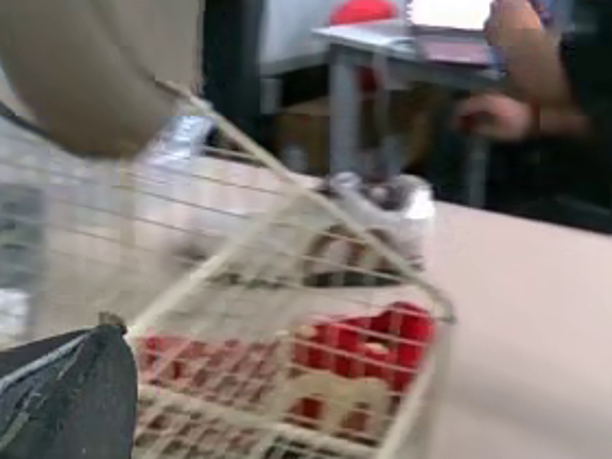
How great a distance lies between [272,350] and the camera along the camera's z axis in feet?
1.340

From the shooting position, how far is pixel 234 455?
0.407 meters

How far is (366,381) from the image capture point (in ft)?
1.347

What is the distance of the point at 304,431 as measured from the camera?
40.6cm

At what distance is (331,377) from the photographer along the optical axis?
0.410 meters

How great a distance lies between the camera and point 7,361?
81mm

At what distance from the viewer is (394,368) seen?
16.06 inches

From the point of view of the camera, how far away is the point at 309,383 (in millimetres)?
410

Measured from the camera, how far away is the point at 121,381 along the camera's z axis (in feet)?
0.315
